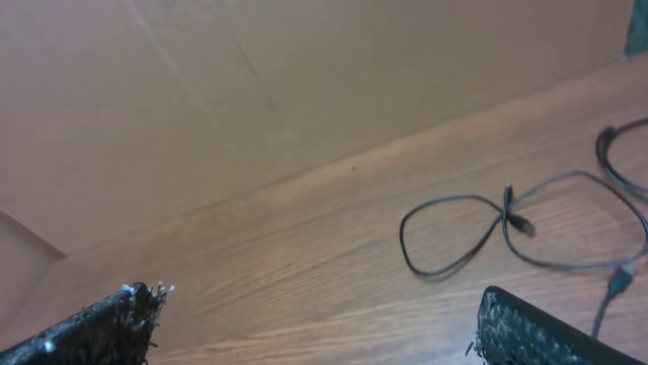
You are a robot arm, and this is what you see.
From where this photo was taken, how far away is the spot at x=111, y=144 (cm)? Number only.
74.2
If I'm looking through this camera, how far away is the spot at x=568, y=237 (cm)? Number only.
43.4
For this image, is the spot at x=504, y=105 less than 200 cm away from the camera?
yep
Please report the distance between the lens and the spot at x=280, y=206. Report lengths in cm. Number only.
73.6
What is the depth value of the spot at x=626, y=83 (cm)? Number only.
58.1
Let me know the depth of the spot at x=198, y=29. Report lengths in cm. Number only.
58.8
